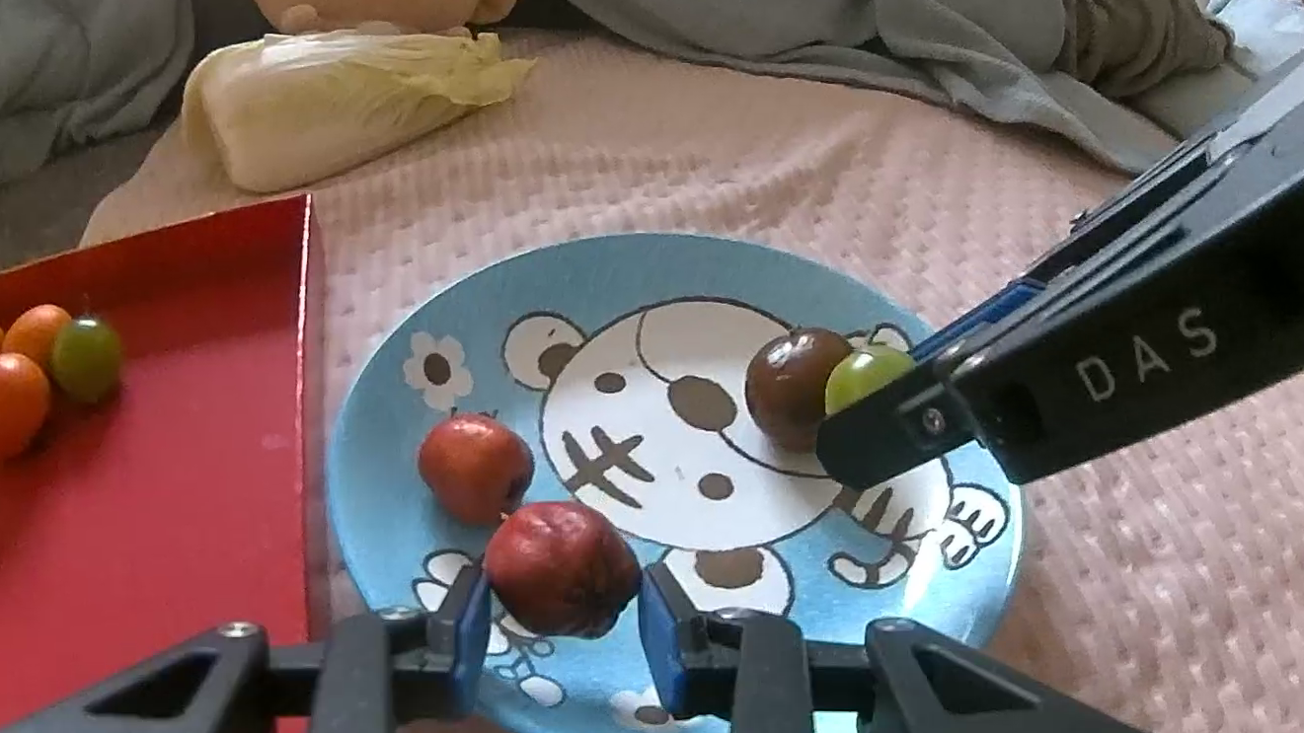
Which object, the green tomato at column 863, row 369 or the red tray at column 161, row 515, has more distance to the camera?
the red tray

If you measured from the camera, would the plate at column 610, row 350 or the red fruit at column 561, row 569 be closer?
the red fruit

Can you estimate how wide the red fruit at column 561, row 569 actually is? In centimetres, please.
3.0 centimetres

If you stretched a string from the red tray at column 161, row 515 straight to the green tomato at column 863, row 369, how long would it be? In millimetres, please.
208 millimetres

